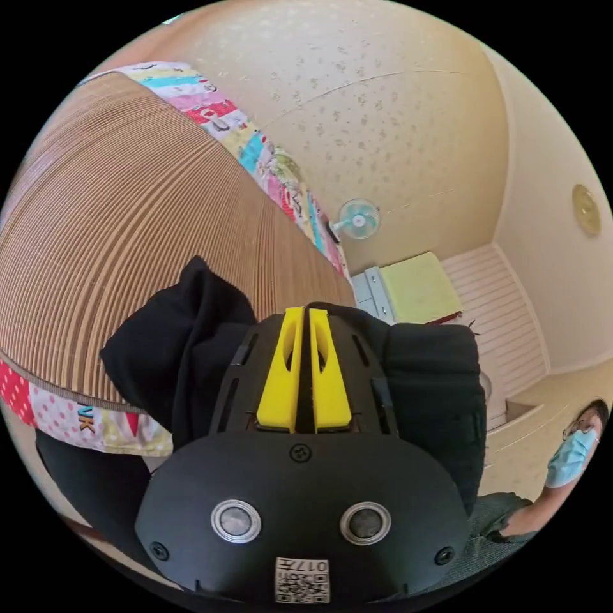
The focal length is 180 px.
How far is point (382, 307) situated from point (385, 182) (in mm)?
1752

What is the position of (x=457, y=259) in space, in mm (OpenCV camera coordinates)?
(2874, -1042, 2705)

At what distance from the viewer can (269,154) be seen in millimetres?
1056

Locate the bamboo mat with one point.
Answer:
(128,223)

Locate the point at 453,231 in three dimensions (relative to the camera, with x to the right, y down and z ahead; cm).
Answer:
(238.7, -136.0, 224.3)

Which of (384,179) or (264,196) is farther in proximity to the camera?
(384,179)

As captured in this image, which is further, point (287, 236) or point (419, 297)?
point (419, 297)

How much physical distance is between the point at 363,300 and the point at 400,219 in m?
1.366

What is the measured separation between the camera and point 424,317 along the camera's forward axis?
2430 mm

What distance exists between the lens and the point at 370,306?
9.053 ft

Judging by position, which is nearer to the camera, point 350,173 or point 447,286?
point 350,173

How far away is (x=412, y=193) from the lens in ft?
5.698

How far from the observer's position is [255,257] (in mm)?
599

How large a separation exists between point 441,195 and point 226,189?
8.598 ft

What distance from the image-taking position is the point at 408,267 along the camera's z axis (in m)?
2.755

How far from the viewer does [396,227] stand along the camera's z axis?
7.319 ft

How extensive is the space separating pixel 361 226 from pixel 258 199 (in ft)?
4.372

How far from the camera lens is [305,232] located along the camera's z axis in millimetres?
1174
